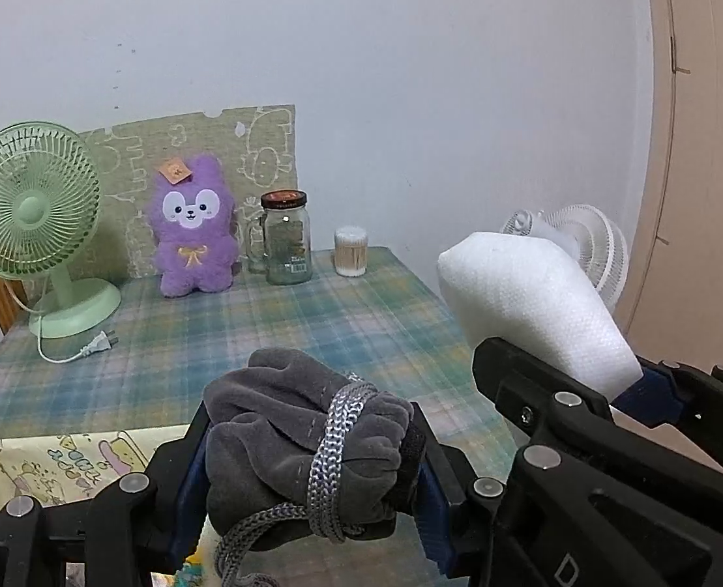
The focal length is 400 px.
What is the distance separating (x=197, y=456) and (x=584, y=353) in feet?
0.34

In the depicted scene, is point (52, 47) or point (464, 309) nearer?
point (464, 309)

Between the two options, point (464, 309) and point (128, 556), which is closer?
point (128, 556)

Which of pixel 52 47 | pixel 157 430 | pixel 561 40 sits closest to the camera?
pixel 157 430

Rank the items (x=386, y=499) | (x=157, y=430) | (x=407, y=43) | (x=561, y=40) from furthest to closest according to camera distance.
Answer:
(x=561, y=40) → (x=407, y=43) → (x=157, y=430) → (x=386, y=499)

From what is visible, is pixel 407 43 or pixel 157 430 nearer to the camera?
pixel 157 430

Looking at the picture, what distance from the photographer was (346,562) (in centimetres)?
25.3

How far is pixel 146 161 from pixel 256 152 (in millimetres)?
194

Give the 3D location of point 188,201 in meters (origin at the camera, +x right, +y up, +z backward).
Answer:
(-0.269, 0.147, -0.577)

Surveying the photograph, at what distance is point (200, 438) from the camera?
91 mm

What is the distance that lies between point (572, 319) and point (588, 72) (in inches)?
41.82

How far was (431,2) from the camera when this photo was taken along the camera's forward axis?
0.62 metres

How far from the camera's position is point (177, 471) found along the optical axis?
0.253 ft

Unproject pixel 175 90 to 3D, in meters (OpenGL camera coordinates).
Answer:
(-0.296, 0.341, -0.551)

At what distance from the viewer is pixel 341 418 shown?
89 millimetres

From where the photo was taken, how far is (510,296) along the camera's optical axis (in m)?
0.12

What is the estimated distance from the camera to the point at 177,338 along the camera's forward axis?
50.3 centimetres

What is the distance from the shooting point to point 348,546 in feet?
0.87

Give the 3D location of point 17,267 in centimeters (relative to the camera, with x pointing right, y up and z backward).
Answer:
(-45.0, 3.9, -38.7)

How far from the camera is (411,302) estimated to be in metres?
0.60

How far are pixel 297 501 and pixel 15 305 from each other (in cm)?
77.5

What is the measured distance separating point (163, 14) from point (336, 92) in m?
0.33

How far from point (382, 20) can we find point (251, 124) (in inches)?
12.41
